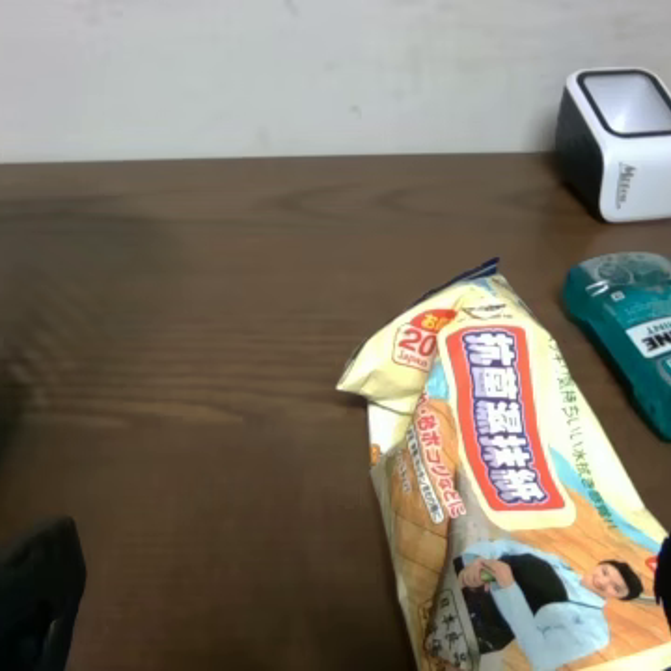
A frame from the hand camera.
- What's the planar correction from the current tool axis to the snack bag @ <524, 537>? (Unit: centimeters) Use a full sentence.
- It's 5.7 cm to the right and 8.6 cm down in the gripper's frame.
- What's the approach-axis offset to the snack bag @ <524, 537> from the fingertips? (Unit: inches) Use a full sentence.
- The forward distance from the fingertips along the tool axis to the snack bag @ <524, 537> is 3.6 in.
